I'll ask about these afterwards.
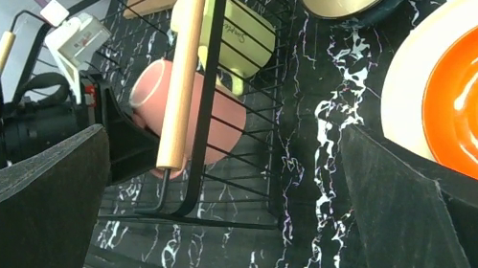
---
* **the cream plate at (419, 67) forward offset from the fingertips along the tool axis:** 16.3 cm
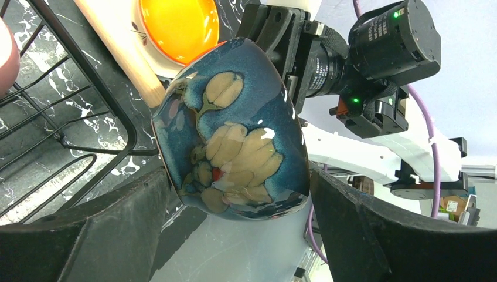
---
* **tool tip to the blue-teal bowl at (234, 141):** 3.5 cm
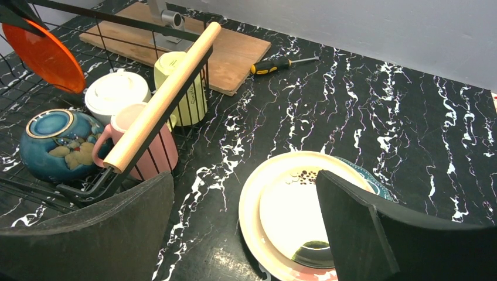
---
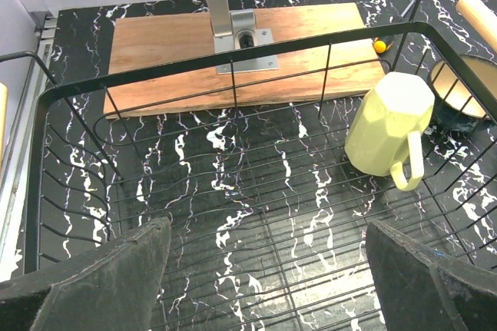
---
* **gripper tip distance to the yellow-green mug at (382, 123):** 25.5 cm
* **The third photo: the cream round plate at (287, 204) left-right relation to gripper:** Right
